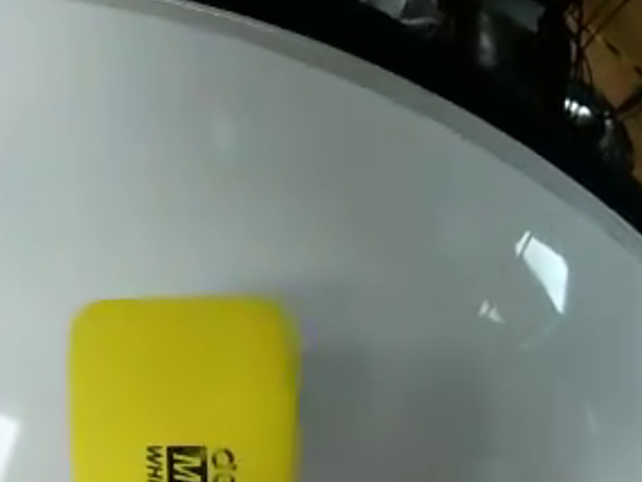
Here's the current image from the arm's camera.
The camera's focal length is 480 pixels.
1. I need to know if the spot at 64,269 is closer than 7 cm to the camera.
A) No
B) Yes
A
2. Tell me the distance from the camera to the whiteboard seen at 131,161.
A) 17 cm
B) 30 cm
A
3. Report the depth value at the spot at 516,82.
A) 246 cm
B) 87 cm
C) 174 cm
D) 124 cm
B
